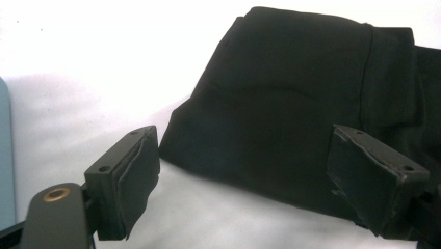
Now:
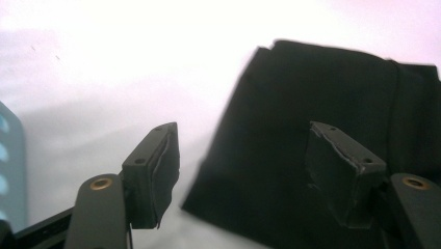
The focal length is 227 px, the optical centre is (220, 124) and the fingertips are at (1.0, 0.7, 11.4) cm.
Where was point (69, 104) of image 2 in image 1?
[52, 71]
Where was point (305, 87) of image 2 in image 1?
[280, 50]
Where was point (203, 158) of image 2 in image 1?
[179, 110]
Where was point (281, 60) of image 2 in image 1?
[257, 25]
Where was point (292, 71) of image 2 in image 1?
[268, 35]
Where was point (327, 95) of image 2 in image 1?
[302, 57]
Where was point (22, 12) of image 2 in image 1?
out of view
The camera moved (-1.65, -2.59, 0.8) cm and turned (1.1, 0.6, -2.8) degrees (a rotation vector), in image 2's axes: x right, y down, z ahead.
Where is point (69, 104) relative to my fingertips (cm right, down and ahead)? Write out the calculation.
Match in image 1: (52, 71)
Lens distortion: small
Without the rotation = (52, 71) rotated by (-1.1, -0.6, 2.8) degrees = (52, 67)
Shift in y = 67 - 104 = -37 px
Pixels from centre = 67 - 124 = -57 px
Depth = (focal length * move down - pixels from centre * move ahead) / shift = (227 * (-2.59) - (-57) * 0.8) / (-37) = (-587.93 - (-45.6)) / (-37) = -542.33 / (-37) = 14.7 cm
Right of the camera ~ -10.0 cm
Down from the camera ~ -1.3 cm
From the fingertips = (right, down, depth) - fingertips = (-10.0, -1.3, 14.7) - (1.0, 0.7, 11.4) = (-11.0, -2.0, 3.3) cm
Would the fingertips close on that exact spot? no
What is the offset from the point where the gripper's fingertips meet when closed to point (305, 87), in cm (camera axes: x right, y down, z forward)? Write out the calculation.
Match in image 1: (280, 50)
Lens distortion: small
Without the rotation = (280, 50) rotated by (-1.1, -0.6, 2.8) degrees = (281, 58)
Shift in y = 58 - 87 = -29 px
Pixels from centre = 58 - 124 = -66 px
Depth = (focal length * move down - pixels from centre * move ahead) / shift = (227 * (-2.59) - (-66) * 0.8) / (-29) = (-587.93 - (-52.8)) / (-29) = -535.13 / (-29) = 18.5 cm
Right of the camera = (x - centre x) * depth / focal length = (305 - 220) * 18.5 / 227 = 6.9 cm
Down from the camera = (y - centre y) * depth / focal length = (87 - 124) * 18.5 / 227 = -3.0 cm
From the fingertips = (right, down, depth) - fingertips = (6.9, -3.0, 18.5) - (1.0, 0.7, 11.4) = (5.9, -3.7, 7.1) cm
Would the fingertips close on that exact spot? no
